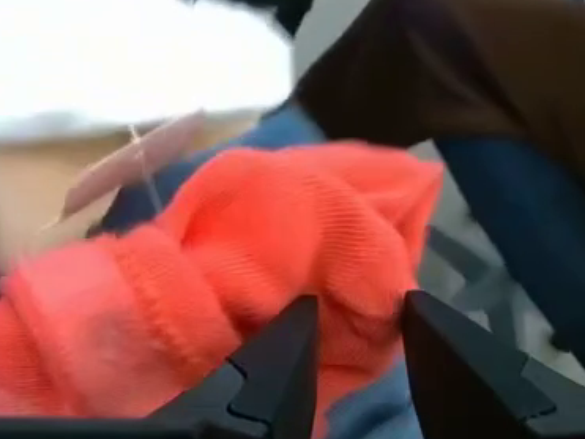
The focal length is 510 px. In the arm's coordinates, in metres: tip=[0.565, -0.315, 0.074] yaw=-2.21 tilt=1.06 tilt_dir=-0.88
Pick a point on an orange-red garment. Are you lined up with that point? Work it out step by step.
Orange-red garment: at (224, 266)
Where the gripper would land, going straight down: (368, 313)
Error right in the picture: about -0.035 m
Error up in the picture: about -0.003 m
Picture right, in the arm's axes = (cos(yaw), sin(yaw)) = (cos(-2.21), sin(-2.21)) = (-0.597, -0.803)
Picture up, in the arm's axes = (-sin(yaw), cos(yaw)) = (0.803, -0.597)
Move = error right * picture right + error up * picture up = -0.035 * (-0.597, -0.803) + (-0.003) * (0.803, -0.597) = (0.018, 0.030) m
Target = tip + move = (0.565, -0.315) + (0.018, 0.030) = (0.583, -0.285) m
Length of the move = sqrt(0.018^2 + 0.030^2) = 0.035 m
Lined up (within 0.02 m)? 0.035 >= 0.02, so no
